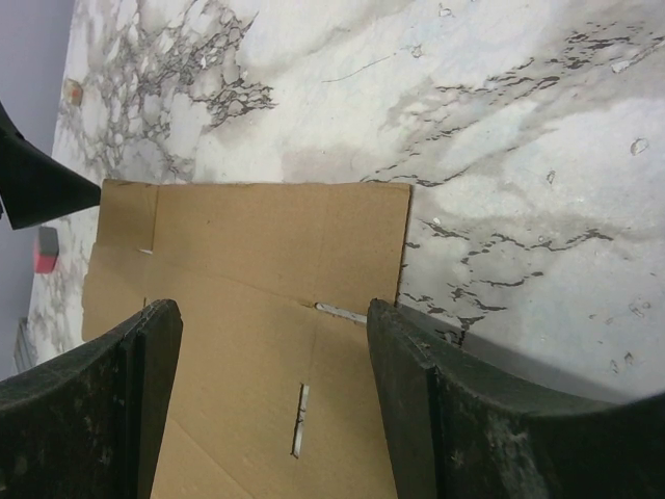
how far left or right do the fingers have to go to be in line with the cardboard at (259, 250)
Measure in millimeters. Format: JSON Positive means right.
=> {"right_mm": -8}
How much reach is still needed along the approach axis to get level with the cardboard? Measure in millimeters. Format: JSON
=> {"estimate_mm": 55}
